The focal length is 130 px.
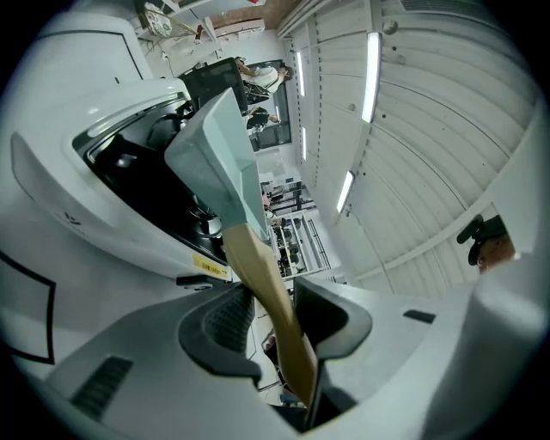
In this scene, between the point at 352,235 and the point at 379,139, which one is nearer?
the point at 379,139

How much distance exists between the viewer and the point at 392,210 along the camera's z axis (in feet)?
5.87

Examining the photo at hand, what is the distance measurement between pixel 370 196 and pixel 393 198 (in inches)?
22.15

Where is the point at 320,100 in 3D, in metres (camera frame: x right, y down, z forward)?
(1.262, -3.155, 2.660)

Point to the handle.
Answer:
(262, 284)

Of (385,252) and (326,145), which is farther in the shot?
(326,145)

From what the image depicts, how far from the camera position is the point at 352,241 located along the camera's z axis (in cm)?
336.6

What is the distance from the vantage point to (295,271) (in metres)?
3.35

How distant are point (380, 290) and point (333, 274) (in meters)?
1.41

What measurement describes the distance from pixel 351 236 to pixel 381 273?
1.37m

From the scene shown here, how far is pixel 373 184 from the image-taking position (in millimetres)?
2093

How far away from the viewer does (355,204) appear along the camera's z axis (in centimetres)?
288.9

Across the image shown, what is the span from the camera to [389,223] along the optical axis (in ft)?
6.28

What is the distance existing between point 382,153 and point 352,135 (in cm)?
86.3

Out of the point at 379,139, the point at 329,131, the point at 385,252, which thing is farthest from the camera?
the point at 329,131

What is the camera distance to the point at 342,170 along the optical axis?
3.03m

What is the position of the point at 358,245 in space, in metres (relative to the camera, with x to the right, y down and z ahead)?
(2.272, 0.725, 3.081)

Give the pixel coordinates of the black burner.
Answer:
(147, 173)

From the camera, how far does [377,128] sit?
4.962 ft

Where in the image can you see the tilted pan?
(216, 164)
